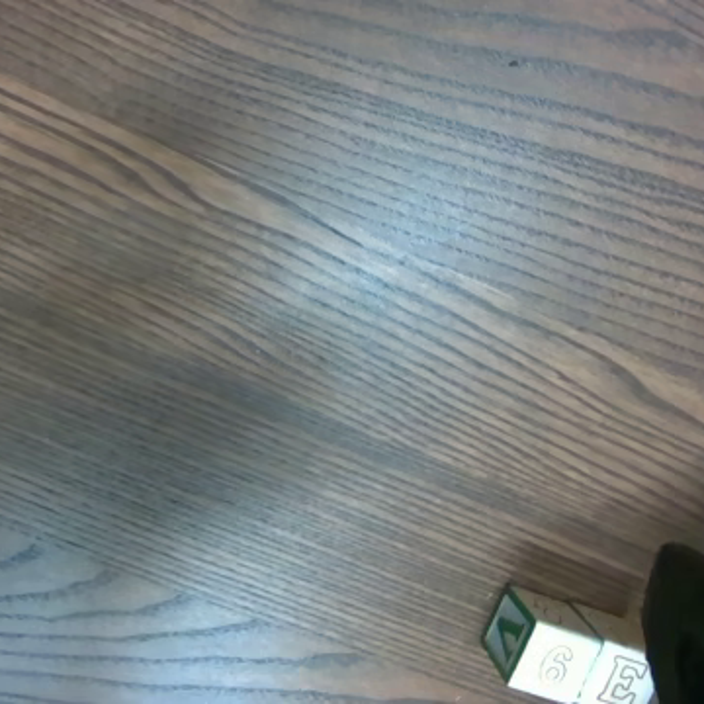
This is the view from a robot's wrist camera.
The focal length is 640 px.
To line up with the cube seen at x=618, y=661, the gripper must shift right.
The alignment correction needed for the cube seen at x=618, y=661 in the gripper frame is 0.128 metres right and 0.150 metres down.
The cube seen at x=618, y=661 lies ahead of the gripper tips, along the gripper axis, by 0.102 metres.
